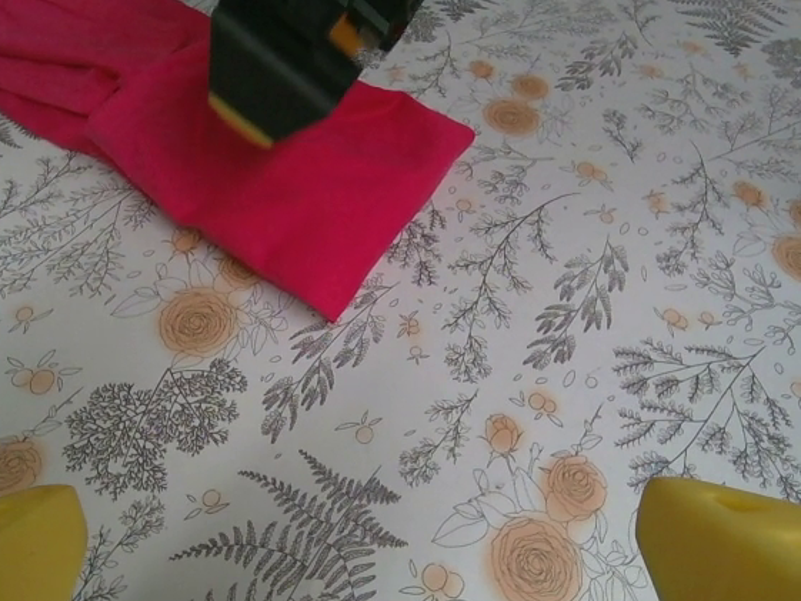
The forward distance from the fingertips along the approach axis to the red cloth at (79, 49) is 0.331 m.
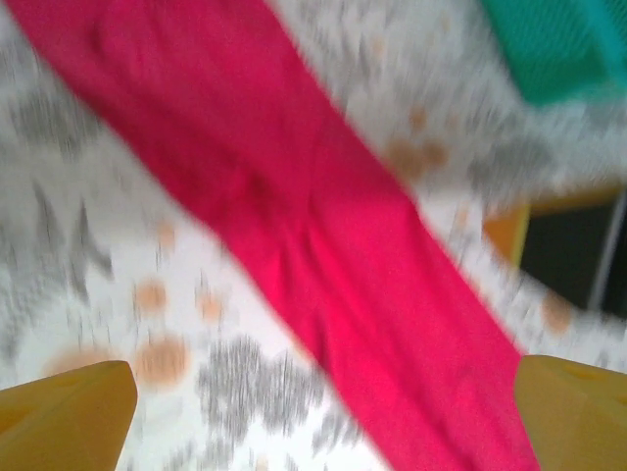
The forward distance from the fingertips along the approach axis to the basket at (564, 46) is 0.362 m.
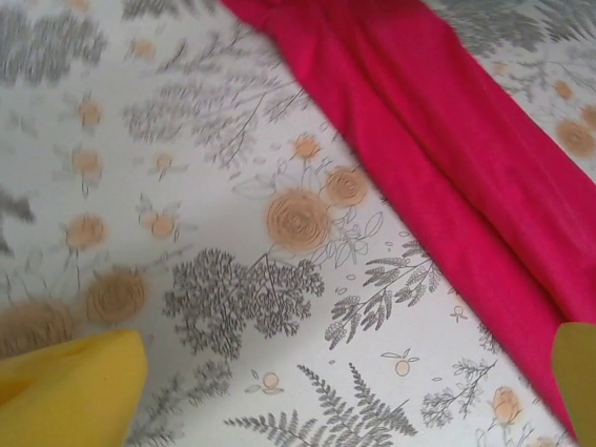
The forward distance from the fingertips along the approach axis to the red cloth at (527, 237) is 0.162 m.
